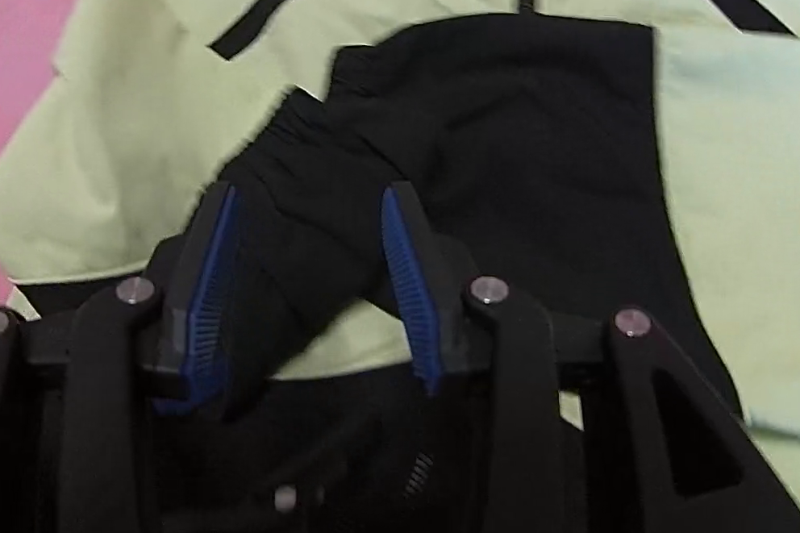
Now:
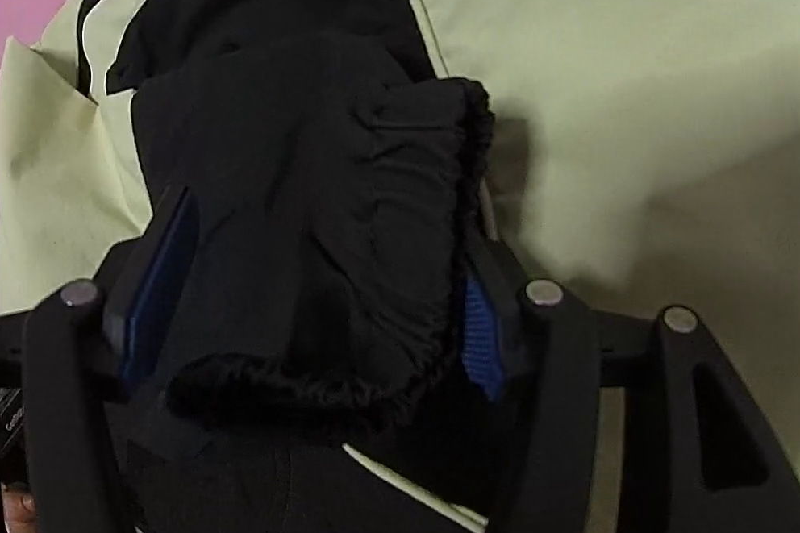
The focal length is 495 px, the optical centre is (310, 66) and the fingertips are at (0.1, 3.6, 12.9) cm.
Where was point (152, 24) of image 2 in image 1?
[431, 40]
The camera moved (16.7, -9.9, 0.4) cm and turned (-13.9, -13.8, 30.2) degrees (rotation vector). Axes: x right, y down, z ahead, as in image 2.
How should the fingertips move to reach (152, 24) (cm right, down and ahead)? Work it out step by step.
Match in image 1: (431, 40)
Lens distortion: small
Corrected for the turn = (431, 40) rotated by (13.9, 13.8, -30.2) degrees = (505, -189)
Parallax in x = 505 − 152 = 353 px
Pixels from centre = 505 − 310 = 195 px
Depth = (focal length × move right − pixels from centre × move ahead) ÷ parallax = (495 × 16.7 − 195 × 0.4) ÷ 353 = (8266.5 − 78) ÷ 353 = 8188.5 ÷ 353 = 23.2 cm
Right of the camera ≈ -7.7 cm
Down from the camera ≈ -2.1 cm
Offset = (right, down, depth) − fingertips = (-7.7, -2.1, 23.2) − (0.1, 3.6, 12.9) = (-7.8, -5.7, 10.3) cm
Is that point where the fingertips would close? no
